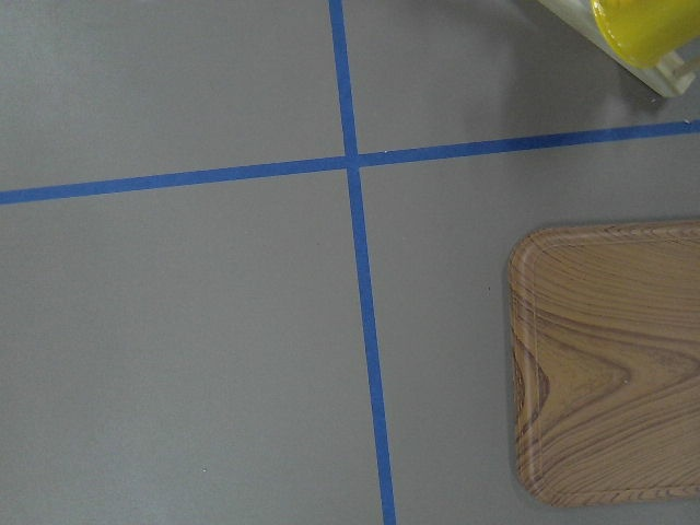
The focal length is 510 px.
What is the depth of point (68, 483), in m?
0.416
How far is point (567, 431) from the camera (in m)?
0.400
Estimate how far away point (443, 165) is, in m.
0.405
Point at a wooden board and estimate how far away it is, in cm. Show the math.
Pixel: (613, 366)
Edges: (602, 225), (613, 502)
Apparent size = √((613 − 602)² + (502 − 225)²) = 277 px
Real size ≈ 22.0 cm
Distance = focal length × real size ÷ apparent size = 510 × 22.0 ÷ 277 = 40.5 cm
